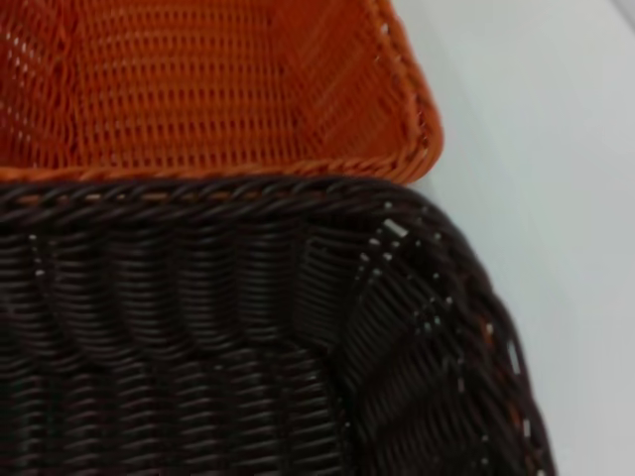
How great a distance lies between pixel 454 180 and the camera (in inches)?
14.45

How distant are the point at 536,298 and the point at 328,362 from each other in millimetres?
121

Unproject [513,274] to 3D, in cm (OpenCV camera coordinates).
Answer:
(10.6, 1.9, 33.6)

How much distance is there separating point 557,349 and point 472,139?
144mm

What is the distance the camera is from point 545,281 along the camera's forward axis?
0.338m

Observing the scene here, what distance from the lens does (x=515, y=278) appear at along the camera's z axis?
33.6cm

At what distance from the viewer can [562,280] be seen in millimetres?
340

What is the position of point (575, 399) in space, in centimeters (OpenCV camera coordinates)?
(12.7, 8.1, 30.6)

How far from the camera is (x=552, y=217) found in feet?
1.183

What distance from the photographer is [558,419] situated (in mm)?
299

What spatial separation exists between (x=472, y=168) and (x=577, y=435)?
16.4 cm

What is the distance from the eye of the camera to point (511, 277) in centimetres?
33.6

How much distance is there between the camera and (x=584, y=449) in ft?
0.962

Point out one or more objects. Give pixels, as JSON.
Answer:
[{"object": "orange basket", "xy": [219, 89]}]

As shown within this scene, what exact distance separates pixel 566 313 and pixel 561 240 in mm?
47
